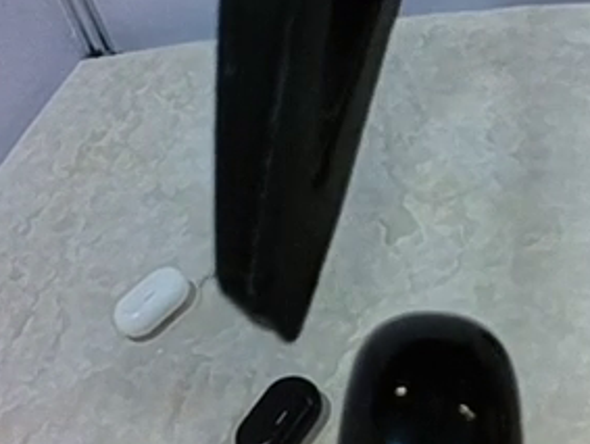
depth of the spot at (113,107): 82.2 cm.
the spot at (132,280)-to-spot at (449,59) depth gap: 9.6 cm.
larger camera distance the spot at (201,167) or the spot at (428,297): The spot at (201,167).
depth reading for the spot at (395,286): 50.5 cm.
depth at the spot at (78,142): 79.0 cm.
